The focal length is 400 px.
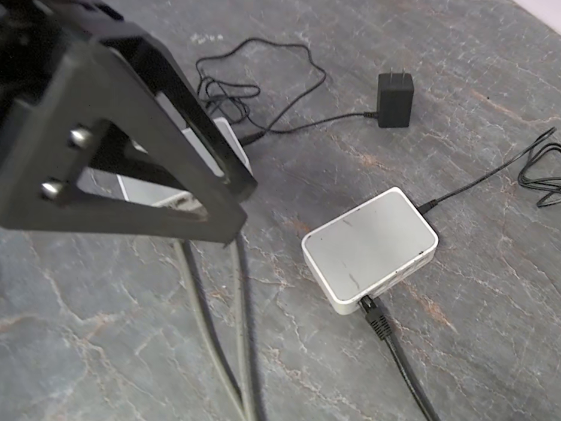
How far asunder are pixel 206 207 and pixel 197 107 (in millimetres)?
60

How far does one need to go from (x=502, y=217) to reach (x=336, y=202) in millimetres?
163

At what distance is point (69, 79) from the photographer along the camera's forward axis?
0.154 metres

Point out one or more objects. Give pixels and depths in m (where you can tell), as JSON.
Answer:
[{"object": "black cable", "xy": [416, 393]}, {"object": "switch", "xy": [368, 244], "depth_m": 0.335}, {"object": "plug", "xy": [374, 315], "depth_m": 0.310}]

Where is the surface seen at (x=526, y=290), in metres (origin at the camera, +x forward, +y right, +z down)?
(0.308, 0.214, 0.066)

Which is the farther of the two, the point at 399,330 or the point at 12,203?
the point at 399,330

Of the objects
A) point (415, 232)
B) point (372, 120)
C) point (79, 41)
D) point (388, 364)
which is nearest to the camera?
point (79, 41)

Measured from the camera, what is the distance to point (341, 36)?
0.529 m

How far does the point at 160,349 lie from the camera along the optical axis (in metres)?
0.341

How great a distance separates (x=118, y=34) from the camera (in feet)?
0.628

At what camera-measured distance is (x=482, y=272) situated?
0.325 metres

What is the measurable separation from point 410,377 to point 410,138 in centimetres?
23.7

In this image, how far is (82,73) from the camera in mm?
154

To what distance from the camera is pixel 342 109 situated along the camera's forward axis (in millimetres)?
456

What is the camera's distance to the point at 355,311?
32.9cm

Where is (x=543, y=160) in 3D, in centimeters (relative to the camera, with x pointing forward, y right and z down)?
(37.9, 28.4, -5.3)

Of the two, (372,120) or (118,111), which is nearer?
(118,111)
